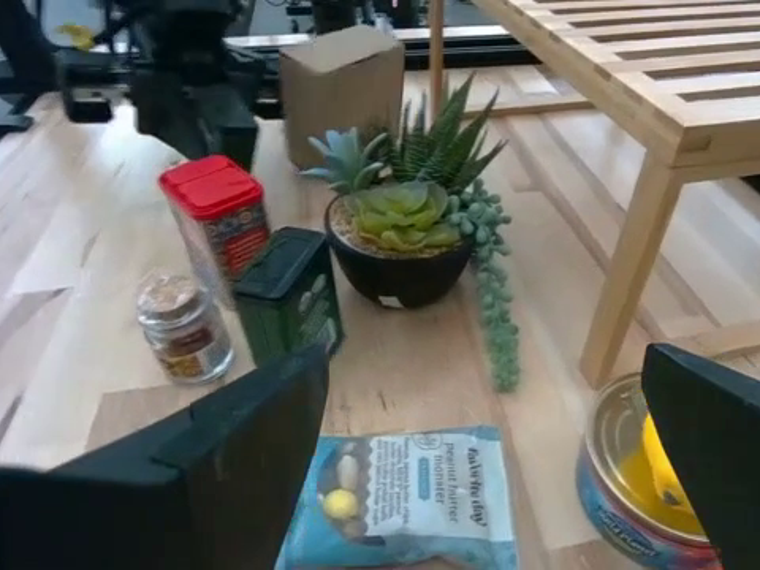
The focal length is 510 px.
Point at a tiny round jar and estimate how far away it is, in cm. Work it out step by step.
Position in the image: (178, 311)
Edges: (160, 275), (207, 380)
Apparent span = sqrt((207 - 160)^2 + (380 - 275)^2) = 115 px
True span: about 6.8 cm
Depth = focal length * true span / apparent span = 510 * 6.8 / 115 = 30.2 cm
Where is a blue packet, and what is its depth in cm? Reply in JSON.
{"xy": [402, 504], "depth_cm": 23.4}
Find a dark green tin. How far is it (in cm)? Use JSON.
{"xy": [282, 290], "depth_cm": 25.1}
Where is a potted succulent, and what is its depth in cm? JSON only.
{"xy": [414, 219], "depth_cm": 30.9}
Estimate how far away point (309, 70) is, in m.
0.41
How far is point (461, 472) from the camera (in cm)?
25.2
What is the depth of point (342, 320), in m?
0.35
